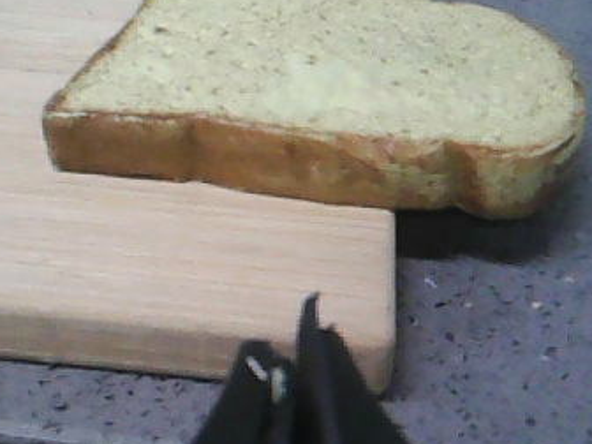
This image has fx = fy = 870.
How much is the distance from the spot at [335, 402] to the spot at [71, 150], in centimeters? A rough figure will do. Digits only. 15
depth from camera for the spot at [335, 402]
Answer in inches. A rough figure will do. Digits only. 4
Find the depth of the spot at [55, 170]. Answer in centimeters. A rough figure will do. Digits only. 24
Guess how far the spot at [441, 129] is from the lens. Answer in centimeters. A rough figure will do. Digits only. 23
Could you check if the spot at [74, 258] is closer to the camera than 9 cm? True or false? False.
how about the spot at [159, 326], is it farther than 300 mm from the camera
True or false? False.
